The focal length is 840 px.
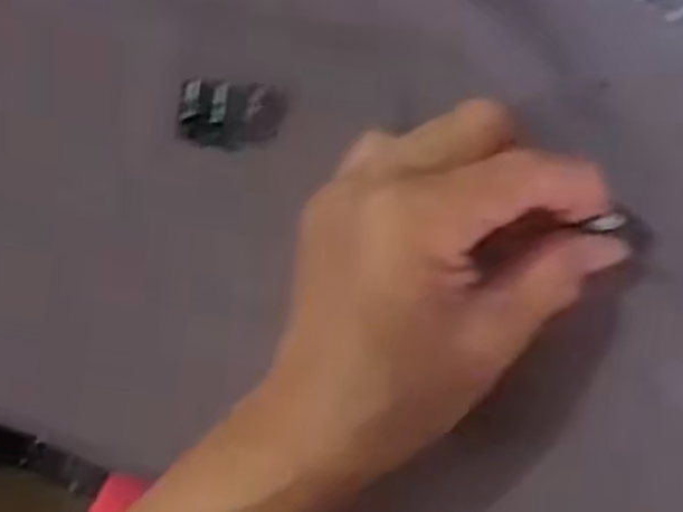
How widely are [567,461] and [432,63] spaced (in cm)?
14.4

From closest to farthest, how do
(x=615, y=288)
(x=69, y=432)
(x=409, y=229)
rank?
(x=409, y=229) < (x=615, y=288) < (x=69, y=432)

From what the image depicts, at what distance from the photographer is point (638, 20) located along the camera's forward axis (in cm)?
28.7

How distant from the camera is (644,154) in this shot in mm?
283

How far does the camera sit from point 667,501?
0.280 m

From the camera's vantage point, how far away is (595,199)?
0.844 feet

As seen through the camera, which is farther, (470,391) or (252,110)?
(252,110)

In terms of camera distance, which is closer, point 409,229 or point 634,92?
point 409,229

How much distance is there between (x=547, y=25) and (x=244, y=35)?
10.7 centimetres

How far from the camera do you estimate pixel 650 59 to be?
28.5cm

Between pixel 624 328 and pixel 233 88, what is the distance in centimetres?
15.9

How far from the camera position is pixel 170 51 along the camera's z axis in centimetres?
30.8

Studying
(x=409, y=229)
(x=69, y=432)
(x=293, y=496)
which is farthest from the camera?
(x=69, y=432)

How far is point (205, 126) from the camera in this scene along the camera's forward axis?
0.305m

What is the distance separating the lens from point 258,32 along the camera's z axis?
0.999 feet

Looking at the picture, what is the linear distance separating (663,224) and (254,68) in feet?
0.497

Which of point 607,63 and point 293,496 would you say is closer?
point 293,496

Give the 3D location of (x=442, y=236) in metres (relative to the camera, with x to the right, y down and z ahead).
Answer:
(0.028, -0.005, 0.232)

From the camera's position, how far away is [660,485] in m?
0.280

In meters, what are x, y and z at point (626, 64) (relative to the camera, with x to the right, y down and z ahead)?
(0.097, -0.065, 0.286)

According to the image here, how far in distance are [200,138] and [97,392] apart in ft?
0.335

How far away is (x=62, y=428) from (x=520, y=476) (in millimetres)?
168

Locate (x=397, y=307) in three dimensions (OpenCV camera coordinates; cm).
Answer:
(1.5, 1.4, 22.8)
